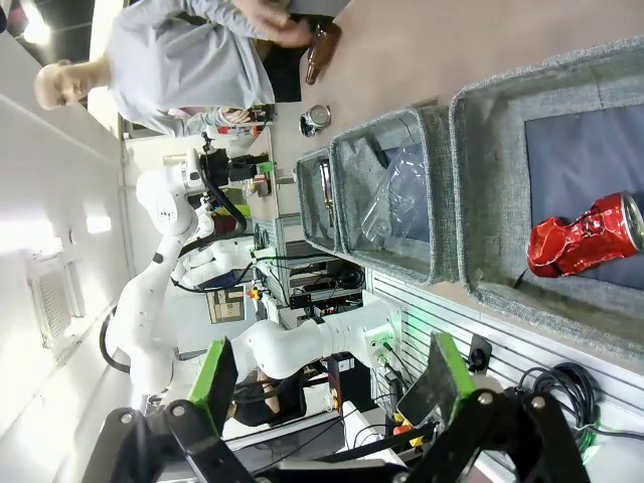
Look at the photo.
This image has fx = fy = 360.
When you look at this picture and think about how far things are from the camera, which would you say is nearer, the spot at x=162, y=18 or the spot at x=105, y=259?
The spot at x=162, y=18
When you look at this picture and think about how far things are from the camera, which would you say is nearer, the spot at x=554, y=113 or the spot at x=223, y=358?
The spot at x=223, y=358
When you look at this picture and think about how far things are from the camera, which would you say is nearer, the spot at x=192, y=38 or the spot at x=569, y=44?
The spot at x=569, y=44
depth of the spot at x=419, y=358
A rough figure will do.
0.89 metres
Give me the direct distance from the spot at x=554, y=113 to the spot at x=192, y=38. A rough figure will do.
0.96 metres
What is the true 3D distance from the spot at x=105, y=259 to the spot at x=162, y=18? A rough figure will do.
3.69 metres
